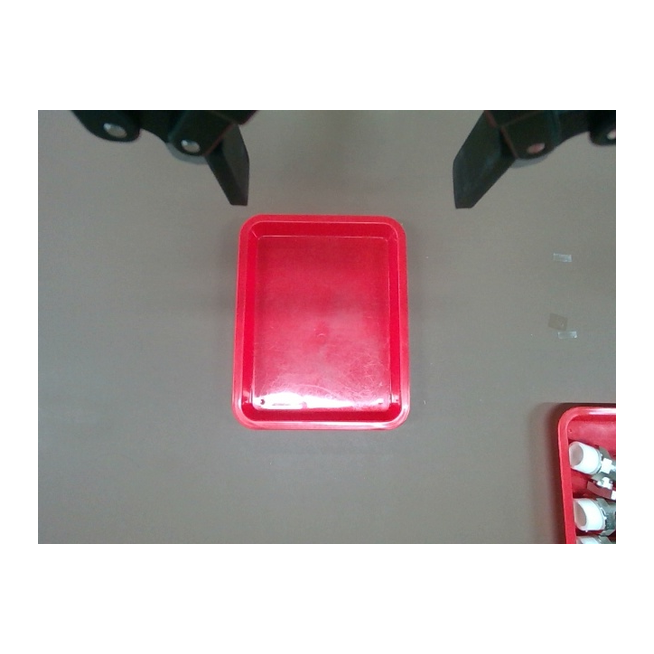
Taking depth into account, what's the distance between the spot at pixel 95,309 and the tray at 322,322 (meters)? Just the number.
0.366
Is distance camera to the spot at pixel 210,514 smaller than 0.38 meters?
no
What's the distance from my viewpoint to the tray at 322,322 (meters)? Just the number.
0.564
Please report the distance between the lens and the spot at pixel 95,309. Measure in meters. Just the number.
0.559
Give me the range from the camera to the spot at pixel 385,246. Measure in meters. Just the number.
0.581
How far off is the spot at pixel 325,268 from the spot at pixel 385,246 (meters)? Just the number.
0.106
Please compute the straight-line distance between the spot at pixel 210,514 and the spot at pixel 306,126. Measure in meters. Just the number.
0.656
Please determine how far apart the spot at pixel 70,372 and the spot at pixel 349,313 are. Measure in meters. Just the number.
0.451
